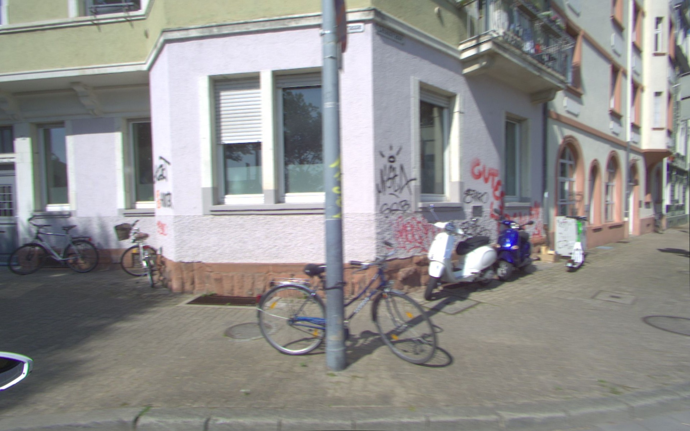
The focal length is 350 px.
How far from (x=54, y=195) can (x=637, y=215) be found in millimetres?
22448

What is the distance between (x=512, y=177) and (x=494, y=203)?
1.94 metres

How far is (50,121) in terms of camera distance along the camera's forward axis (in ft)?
27.4

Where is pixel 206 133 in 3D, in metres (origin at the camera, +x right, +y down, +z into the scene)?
(-2.27, -1.40, 5.78)

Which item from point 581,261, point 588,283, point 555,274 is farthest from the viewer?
point 581,261

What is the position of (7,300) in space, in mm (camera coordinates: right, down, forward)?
(-5449, 1218, 5693)

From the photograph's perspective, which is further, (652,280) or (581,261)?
(581,261)

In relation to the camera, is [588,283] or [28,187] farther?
[28,187]

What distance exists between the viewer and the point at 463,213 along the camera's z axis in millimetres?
6924

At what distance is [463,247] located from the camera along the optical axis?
18.8 feet

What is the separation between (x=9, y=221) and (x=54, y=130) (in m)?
2.45

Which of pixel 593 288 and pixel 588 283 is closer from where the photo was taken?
pixel 593 288

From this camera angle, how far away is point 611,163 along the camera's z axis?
14.1 metres

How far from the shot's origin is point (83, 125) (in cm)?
819

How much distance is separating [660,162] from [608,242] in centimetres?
869

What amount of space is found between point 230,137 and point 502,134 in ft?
19.1

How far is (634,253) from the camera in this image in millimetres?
10795

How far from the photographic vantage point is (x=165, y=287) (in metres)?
6.33

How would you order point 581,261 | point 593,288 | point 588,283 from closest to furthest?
point 593,288, point 588,283, point 581,261

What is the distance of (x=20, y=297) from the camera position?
5921mm

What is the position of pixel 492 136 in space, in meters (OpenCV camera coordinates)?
(3.16, -1.77, 7.59)

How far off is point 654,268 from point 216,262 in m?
9.62

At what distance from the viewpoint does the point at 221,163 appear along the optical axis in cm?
599
